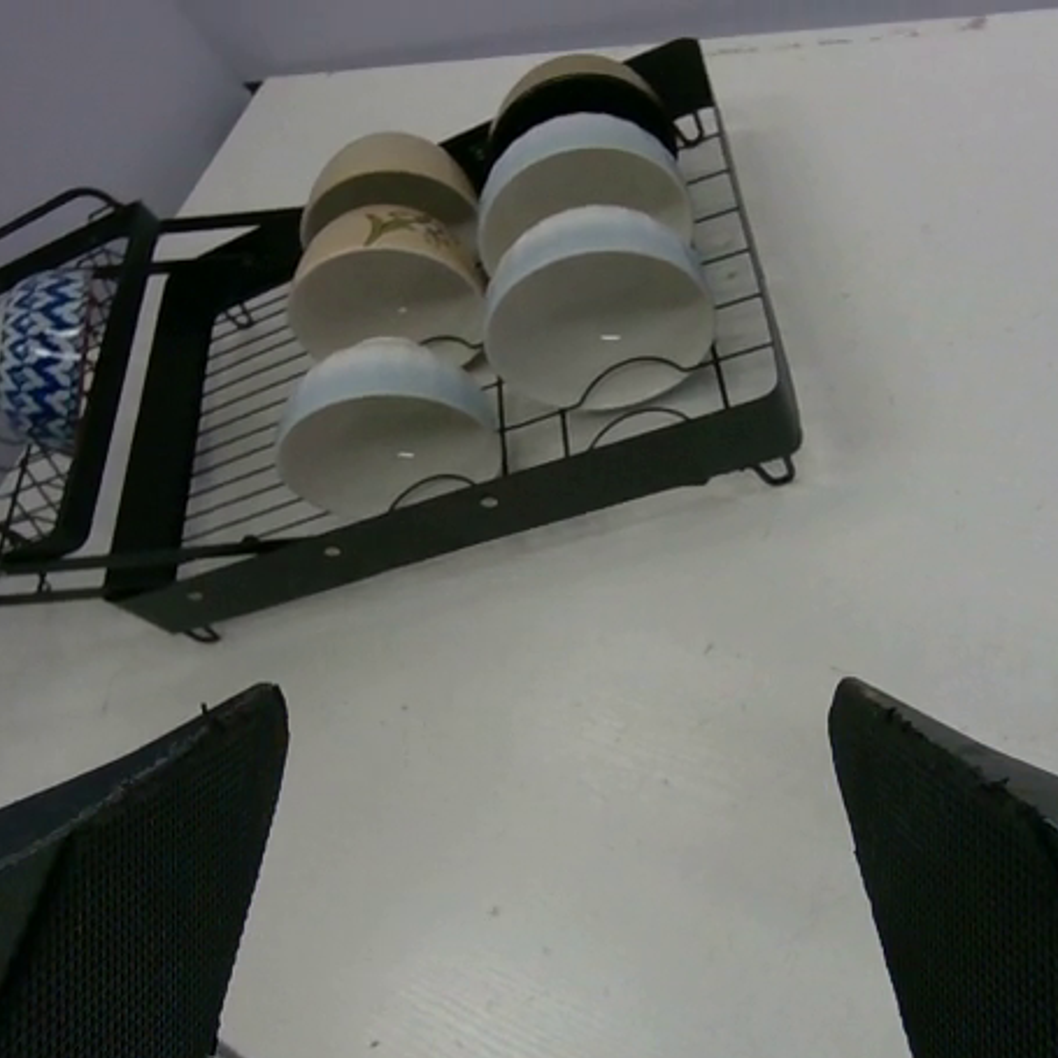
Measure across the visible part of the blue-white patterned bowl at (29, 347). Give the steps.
True size ≈ 9.2 cm
Edge pixels: (31, 277), (31, 440)
Size in pixels = 440 − 277 = 163 px
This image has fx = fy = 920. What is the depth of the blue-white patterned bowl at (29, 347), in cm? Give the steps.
Depth = focal length × true size / size in pixels = 920 × 9.2 / 163 = 51.9 cm
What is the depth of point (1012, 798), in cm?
9.4
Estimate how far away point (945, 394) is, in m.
0.435
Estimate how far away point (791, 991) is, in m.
0.356
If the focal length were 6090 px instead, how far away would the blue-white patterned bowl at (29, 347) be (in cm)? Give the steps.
Depth = focal length × true size / size in pixels = 6090 × 9.2 / 163 = 343.7 cm
